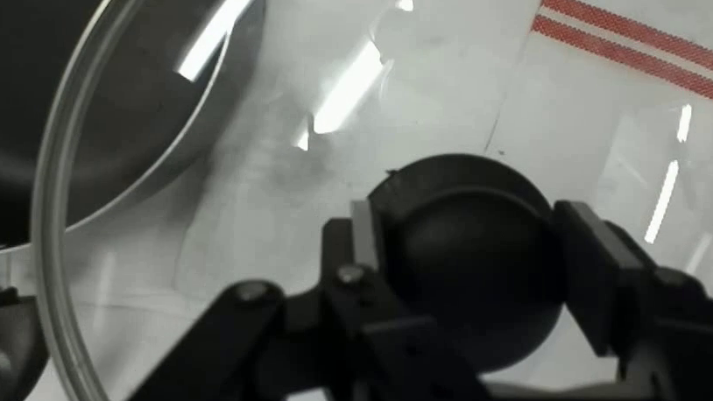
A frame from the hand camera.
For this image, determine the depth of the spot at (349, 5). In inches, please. 13.8in
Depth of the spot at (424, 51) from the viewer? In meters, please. 0.353m
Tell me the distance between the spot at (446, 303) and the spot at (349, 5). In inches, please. 9.3in
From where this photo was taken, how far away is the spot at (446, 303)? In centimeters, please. 15.6cm
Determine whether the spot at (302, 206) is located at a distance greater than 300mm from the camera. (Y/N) Y
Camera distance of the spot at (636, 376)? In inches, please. 4.6in
